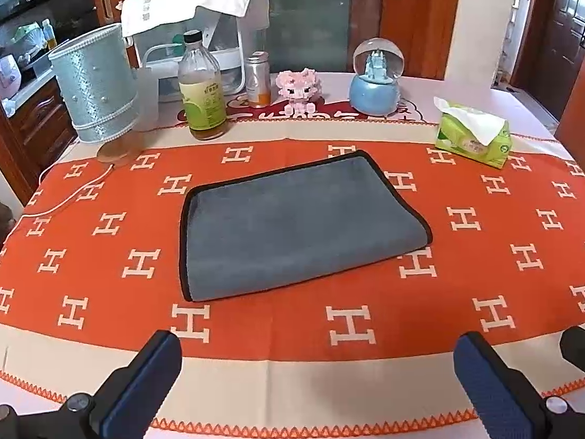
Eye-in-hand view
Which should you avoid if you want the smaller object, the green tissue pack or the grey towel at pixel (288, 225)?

the grey towel

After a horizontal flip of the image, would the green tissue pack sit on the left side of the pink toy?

yes

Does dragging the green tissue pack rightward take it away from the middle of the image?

yes

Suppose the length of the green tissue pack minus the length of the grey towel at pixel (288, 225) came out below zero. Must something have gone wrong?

no

